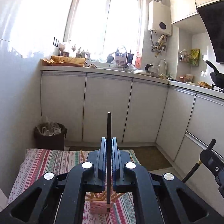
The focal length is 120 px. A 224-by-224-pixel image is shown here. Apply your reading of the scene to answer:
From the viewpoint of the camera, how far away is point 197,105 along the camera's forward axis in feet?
2.485

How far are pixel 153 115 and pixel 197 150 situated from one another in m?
0.584

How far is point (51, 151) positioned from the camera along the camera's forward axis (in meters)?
0.580

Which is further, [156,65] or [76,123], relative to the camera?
[156,65]

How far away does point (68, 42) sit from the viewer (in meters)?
1.374

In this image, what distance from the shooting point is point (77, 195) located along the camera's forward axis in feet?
0.170

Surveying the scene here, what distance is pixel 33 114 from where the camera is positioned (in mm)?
810

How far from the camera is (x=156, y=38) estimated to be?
4.639 ft

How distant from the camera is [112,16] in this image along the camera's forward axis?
1.390 m

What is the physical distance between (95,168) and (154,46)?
1.768 m

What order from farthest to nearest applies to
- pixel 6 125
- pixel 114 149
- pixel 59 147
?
pixel 59 147 > pixel 6 125 > pixel 114 149

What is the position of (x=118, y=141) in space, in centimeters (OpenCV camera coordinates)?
(7.2, 30.5, 122.0)

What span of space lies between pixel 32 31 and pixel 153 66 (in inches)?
56.41

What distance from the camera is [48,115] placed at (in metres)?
0.994

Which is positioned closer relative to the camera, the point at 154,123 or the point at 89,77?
the point at 89,77

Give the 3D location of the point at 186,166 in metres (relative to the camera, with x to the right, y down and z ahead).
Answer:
(0.610, 0.444, 0.799)

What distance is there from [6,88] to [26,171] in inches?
15.93
